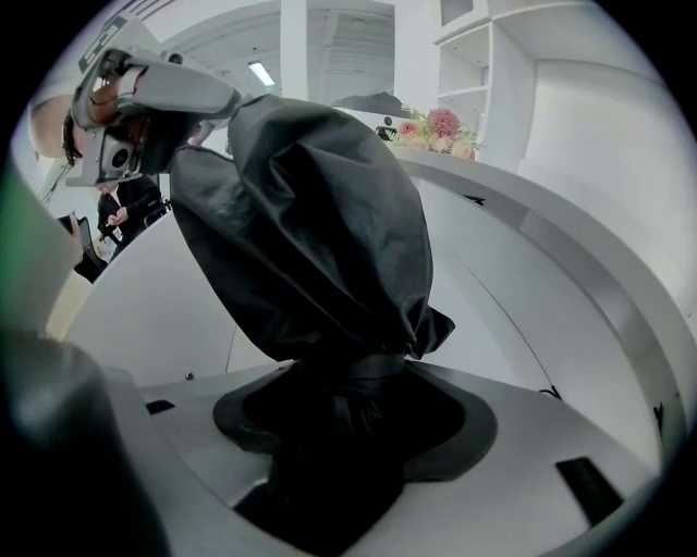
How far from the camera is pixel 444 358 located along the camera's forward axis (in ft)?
0.402

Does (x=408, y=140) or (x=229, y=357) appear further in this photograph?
(x=408, y=140)

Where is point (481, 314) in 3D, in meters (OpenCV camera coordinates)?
(0.141, 0.038, 0.149)

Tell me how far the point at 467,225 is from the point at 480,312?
0.112 meters

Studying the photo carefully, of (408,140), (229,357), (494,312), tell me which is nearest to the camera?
(229,357)

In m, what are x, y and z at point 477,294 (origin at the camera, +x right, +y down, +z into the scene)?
(0.151, 0.017, 0.169)

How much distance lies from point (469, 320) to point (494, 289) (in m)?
0.056

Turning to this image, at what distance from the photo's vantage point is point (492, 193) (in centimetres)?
8.8

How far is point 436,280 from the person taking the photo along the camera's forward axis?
0.628 feet

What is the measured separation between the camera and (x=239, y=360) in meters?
0.119

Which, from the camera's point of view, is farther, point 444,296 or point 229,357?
point 444,296

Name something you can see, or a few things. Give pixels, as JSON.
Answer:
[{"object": "umbrella", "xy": [316, 219]}]

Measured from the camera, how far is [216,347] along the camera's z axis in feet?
0.415

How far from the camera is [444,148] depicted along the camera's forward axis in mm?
227

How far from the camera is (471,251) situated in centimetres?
18.8

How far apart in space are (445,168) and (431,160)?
0.083 feet

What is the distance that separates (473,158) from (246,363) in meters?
0.452

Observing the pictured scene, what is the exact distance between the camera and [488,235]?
0.499 feet
